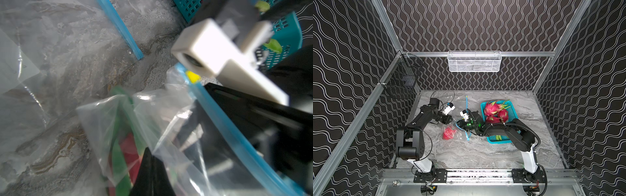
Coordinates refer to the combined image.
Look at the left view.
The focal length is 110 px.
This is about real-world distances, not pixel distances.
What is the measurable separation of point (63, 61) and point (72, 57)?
0.46 inches

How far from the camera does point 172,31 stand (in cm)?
24.5

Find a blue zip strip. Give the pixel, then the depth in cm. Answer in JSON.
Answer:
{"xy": [118, 28], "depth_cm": 19.3}

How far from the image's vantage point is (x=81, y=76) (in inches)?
6.49

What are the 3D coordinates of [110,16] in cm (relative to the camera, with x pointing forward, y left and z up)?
(18.8, 7.6, 12.3)

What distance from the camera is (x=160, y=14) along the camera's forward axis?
23.5 cm

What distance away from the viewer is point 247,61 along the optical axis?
0.070 meters

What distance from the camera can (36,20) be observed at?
0.488 ft

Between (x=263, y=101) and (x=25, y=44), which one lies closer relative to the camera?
(x=263, y=101)

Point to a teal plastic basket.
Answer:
[287,33]

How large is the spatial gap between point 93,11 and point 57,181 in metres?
0.239

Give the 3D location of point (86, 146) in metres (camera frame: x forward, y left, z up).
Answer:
(0.161, 0.100, -0.074)

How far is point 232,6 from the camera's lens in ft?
0.187

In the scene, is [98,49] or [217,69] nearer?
[217,69]

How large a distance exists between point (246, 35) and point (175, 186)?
0.113 m

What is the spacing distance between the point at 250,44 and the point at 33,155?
24.3 centimetres

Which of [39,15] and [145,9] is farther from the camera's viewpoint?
[145,9]

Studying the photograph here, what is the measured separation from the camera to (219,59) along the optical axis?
0.216ft

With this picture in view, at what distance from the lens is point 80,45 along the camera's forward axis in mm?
168
